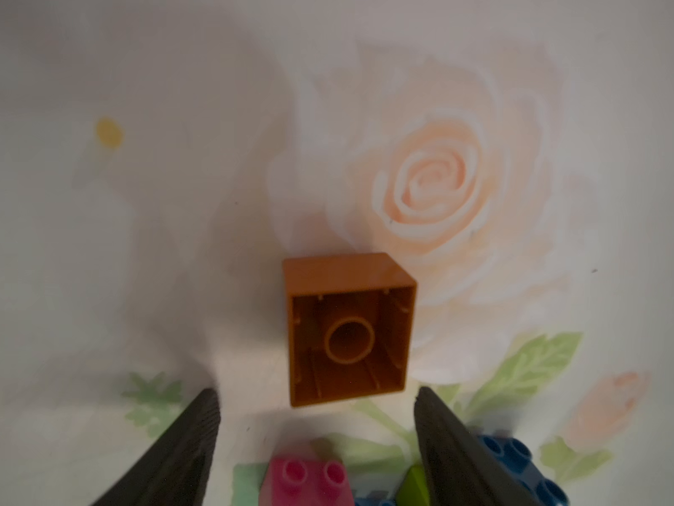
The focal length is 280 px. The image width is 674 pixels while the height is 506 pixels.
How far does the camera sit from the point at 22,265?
0.071 m

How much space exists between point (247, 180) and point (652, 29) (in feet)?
0.406

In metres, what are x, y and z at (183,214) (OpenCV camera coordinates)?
(-0.043, -0.010, 0.076)

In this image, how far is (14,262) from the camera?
70mm

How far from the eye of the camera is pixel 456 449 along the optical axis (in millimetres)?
81

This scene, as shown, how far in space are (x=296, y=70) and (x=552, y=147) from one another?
0.082 metres

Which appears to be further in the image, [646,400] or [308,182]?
[646,400]

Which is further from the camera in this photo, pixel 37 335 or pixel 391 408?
pixel 391 408

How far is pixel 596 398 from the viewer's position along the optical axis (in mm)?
146

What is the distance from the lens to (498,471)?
0.226 feet

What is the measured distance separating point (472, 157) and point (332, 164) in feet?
0.142

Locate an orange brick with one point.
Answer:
(348,328)

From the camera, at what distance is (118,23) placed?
0.192 feet

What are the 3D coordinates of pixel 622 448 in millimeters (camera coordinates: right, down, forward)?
(155, 99, 168)

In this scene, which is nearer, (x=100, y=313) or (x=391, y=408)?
(x=100, y=313)

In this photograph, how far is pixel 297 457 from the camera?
116 mm

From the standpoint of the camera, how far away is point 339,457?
0.401 ft

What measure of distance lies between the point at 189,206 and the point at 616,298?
164 millimetres
